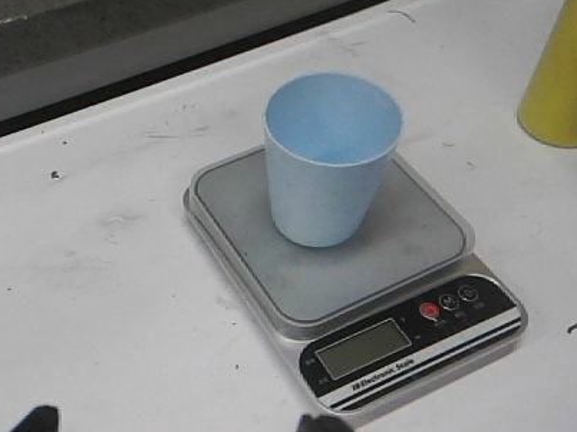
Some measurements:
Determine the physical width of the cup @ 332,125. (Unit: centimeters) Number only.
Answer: 6.5
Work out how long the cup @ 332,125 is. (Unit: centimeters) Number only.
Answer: 9.9
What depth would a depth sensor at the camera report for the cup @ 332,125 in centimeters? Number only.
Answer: 42.5
